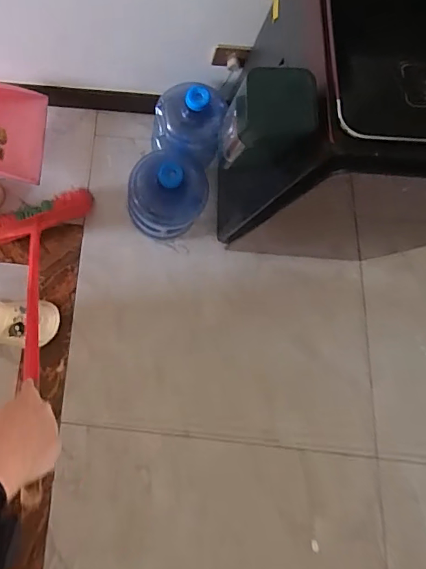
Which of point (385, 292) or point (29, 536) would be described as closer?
point (29, 536)

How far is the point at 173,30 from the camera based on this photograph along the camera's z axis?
885 mm

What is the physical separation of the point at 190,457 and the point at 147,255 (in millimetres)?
502

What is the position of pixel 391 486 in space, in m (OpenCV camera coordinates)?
(0.399, 0.433, 1.434)

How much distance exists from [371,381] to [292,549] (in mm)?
440

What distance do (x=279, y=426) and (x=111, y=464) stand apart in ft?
1.424

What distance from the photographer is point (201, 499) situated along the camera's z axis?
1.320m

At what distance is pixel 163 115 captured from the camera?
3.747ft

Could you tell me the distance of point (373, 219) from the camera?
1216mm

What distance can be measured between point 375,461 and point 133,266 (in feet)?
2.511

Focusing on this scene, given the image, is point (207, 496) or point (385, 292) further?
point (385, 292)

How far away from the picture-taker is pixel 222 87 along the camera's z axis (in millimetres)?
1199

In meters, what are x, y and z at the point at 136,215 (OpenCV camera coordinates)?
(-0.204, -0.190, 1.191)

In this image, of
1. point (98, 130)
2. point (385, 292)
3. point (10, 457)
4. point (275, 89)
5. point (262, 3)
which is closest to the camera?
point (10, 457)

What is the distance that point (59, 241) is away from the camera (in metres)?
1.305

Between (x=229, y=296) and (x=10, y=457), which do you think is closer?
(x=10, y=457)

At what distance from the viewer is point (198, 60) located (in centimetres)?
104.1

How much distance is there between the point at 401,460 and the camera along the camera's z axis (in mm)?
1454

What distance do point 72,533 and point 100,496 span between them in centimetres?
10.6

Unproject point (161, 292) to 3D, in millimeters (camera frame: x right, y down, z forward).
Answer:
(-159, 0, 1371)

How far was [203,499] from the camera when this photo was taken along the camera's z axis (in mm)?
1321

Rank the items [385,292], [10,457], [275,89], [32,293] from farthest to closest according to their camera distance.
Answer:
[385,292]
[32,293]
[275,89]
[10,457]

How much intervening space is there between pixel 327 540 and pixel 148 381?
521 millimetres
